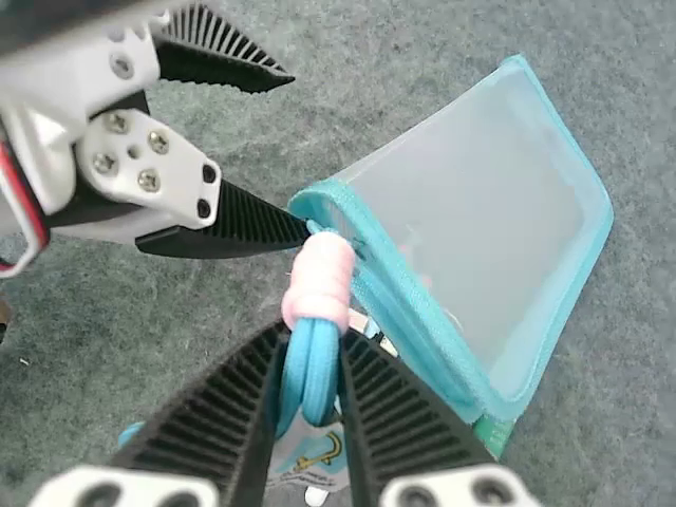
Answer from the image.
| the point at x=66, y=430 distance to camera | 25.1 centimeters. |
| distance camera to the point at x=102, y=216 | 12.0 centimeters. |
| the point at x=510, y=80 / the point at x=66, y=430 distance | 34.4 centimeters. |
| the point at x=192, y=292 depth from viewpoint | 27.2 centimeters. |
| sensor-to-point at x=130, y=63 distance | 11.6 centimeters. |
| depth reading for the point at x=510, y=80 | 32.8 centimeters. |
